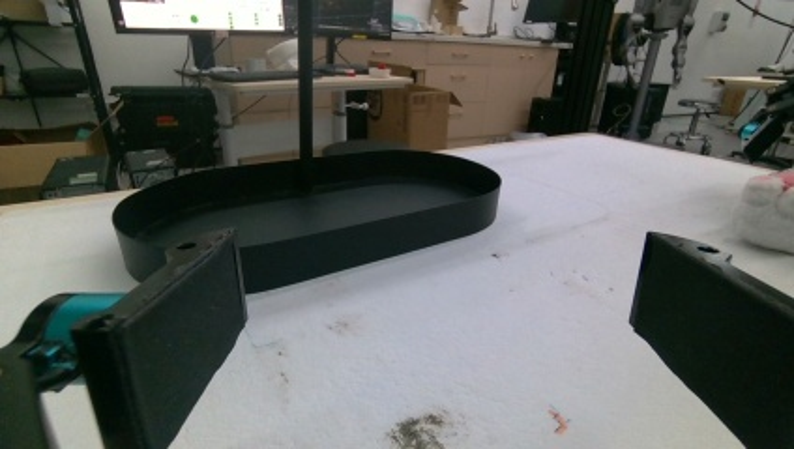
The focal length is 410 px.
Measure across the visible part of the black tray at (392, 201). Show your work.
Actual span ≈ 25.4 cm
Opposite edges: (121, 242), (497, 202)
Span in pixels = sqrt((497 - 121)^2 + (242 - 202)^2) = 378 px
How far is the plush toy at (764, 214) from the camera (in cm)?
31.0
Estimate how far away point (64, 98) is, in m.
2.351
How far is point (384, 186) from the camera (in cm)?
40.7
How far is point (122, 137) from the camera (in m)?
2.386
